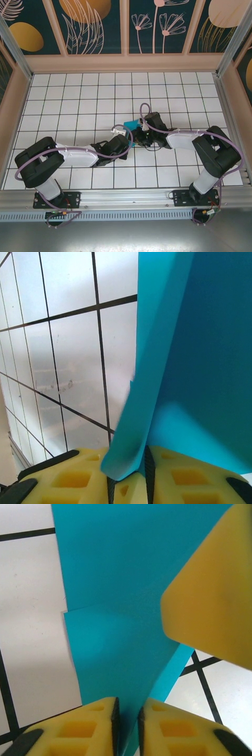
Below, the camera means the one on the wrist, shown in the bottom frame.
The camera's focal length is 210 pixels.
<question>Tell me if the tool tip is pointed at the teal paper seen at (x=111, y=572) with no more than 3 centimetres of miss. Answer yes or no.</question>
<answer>No.</answer>
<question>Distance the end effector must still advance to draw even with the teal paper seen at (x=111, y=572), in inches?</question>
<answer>~2.1 inches.</answer>
